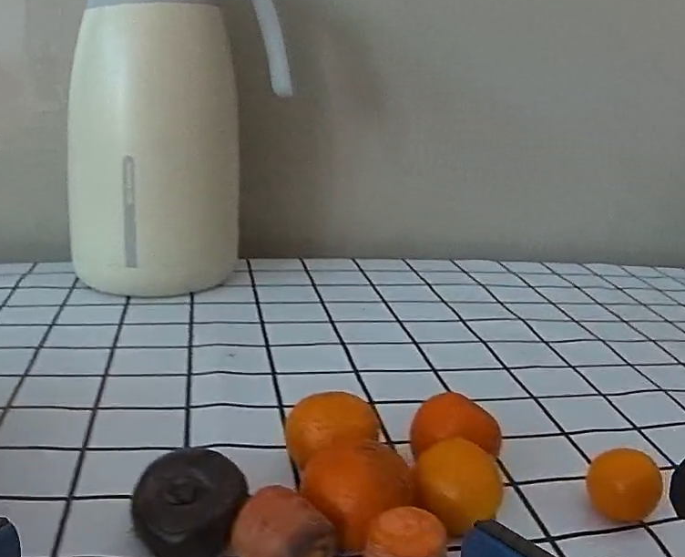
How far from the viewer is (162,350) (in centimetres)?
39.6

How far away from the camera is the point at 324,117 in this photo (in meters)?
0.605

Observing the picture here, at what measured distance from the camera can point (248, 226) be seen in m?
0.617

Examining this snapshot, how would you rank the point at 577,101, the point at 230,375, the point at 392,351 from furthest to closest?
the point at 577,101, the point at 392,351, the point at 230,375

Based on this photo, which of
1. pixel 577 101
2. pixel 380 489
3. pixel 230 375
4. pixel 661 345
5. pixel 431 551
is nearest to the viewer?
pixel 431 551

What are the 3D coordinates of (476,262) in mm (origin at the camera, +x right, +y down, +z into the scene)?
(126, -17, 632)

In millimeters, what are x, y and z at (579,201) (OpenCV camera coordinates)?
(245, -82, 672)

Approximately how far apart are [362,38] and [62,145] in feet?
0.936

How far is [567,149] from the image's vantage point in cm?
65.6

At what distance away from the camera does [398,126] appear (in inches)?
24.42

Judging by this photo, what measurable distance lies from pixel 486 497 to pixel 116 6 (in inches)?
15.58

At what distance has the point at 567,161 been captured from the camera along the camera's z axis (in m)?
0.659

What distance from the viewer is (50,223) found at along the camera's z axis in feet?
1.909

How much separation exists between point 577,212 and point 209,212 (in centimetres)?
38.6

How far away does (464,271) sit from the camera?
0.604 meters

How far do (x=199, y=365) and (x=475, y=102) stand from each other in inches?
15.37

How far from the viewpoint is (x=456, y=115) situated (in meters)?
0.628

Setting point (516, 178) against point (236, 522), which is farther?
point (516, 178)

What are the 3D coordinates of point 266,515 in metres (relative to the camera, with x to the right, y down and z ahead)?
(-0.023, 0.075, 0.206)

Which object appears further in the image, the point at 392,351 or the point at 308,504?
the point at 392,351

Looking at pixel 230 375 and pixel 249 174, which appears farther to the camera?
pixel 249 174

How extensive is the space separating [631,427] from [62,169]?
1.645 ft

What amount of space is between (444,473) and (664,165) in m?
0.576
